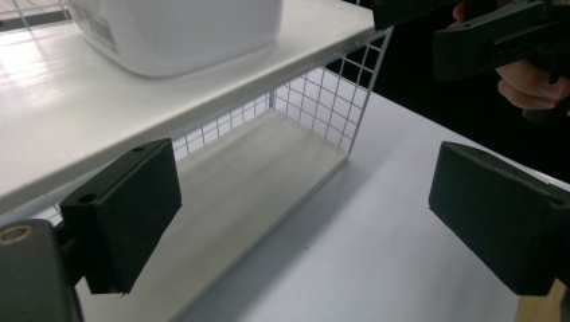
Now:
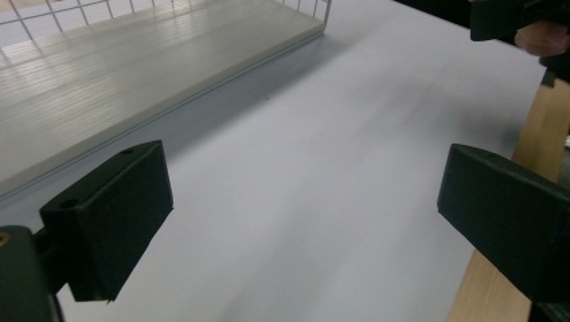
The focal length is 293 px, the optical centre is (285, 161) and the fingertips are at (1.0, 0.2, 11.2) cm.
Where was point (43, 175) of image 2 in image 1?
out of view
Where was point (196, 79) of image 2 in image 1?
[248, 241]
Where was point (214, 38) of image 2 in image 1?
[257, 184]
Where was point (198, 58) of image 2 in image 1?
[246, 213]
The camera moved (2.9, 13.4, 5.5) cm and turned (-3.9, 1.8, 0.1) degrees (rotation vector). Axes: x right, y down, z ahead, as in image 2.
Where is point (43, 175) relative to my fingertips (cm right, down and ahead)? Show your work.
In image 1: out of view, so can't triangulate
Depth ≈ 18.3 cm
Right of the camera ≈ -15.3 cm
Down from the camera ≈ 0.9 cm
From the fingertips = (right, down, depth) - fingertips = (-15.3, 0.9, 18.3) - (1.0, 0.2, 11.2) = (-16.3, 0.7, 7.1) cm
Is that point where the fingertips would close? no
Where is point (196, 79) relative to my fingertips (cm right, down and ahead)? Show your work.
In image 1: (248, 241)
Lens distortion: small
With the camera's turn undone = (248, 241) rotated by (3.9, -1.8, -0.1) degrees = (239, 220)
Disparity in y = 220 - 79 = 141 px
Pixels from centre = 220 - 161 = 59 px
Depth = (focal length · move down - pixels from centre · move ahead) / disparity = (293 · 13.4 - 59 · 5.5) / 141 = (3926.2 - 324.5) / 141 = 3601.7 / 141 = 25.5 cm
Right of the camera = (x - centre x) · depth / focal length = (196 - 285) · 25.5 / 293 = -7.7 cm
Down from the camera = (y - centre y) · depth / focal length = (79 - 161) · 25.5 / 293 = -7.1 cm
From the fingertips = (right, down, depth) - fingertips = (-7.7, -7.1, 25.5) - (1.0, 0.2, 11.2) = (-8.7, -7.3, 14.3) cm
Is that point where the fingertips would close? no
